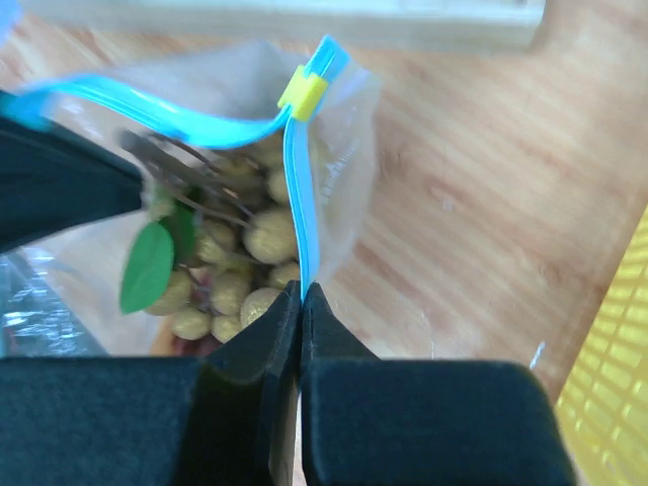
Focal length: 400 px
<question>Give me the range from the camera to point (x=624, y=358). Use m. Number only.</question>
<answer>0.255</answer>
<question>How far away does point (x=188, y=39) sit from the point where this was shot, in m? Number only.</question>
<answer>0.452</answer>
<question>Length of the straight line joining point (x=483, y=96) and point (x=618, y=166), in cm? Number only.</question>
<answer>13.4</answer>
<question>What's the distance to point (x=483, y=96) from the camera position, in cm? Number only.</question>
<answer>37.8</answer>
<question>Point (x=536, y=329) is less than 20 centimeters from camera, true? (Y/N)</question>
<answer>N</answer>
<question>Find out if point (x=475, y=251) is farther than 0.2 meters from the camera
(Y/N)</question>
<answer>Y</answer>
